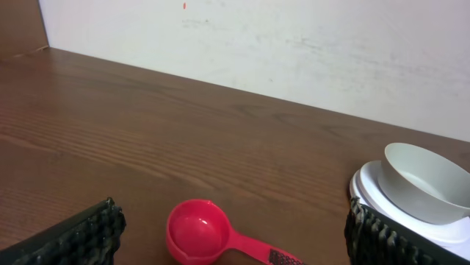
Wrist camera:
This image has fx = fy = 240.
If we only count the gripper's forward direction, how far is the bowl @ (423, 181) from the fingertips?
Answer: 212 millimeters
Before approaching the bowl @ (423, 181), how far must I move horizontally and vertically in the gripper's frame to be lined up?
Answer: right 276 millimeters; down 146 millimeters
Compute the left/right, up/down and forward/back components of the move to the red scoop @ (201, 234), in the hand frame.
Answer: left 38 millimeters; down 139 millimeters; forward 111 millimeters
